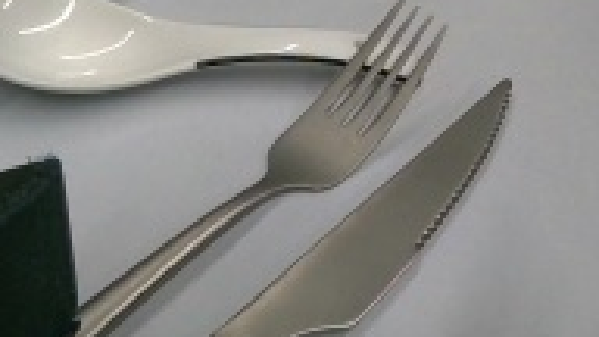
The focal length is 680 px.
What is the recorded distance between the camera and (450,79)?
0.708 ft

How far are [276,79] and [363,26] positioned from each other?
0.04 m

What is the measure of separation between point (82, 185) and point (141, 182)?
0.60 inches

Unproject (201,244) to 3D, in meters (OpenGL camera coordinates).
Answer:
(-0.024, -0.019, -0.170)

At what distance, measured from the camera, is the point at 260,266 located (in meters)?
0.17

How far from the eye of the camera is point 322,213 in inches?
7.10

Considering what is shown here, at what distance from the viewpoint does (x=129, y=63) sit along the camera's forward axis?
20.7 centimetres

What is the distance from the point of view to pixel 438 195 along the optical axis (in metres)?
0.18

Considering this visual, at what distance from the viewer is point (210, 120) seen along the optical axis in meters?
0.20

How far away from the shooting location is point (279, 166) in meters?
0.19

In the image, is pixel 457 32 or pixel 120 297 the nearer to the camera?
pixel 120 297

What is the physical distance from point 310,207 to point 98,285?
0.183ft

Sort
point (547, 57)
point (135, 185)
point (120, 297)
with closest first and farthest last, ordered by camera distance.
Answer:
point (120, 297), point (135, 185), point (547, 57)

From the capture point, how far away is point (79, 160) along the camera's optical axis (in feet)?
0.61

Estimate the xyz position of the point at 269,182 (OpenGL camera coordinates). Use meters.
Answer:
(-0.008, -0.004, -0.183)

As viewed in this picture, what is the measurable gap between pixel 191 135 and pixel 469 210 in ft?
0.26

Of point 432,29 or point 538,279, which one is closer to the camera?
point 538,279
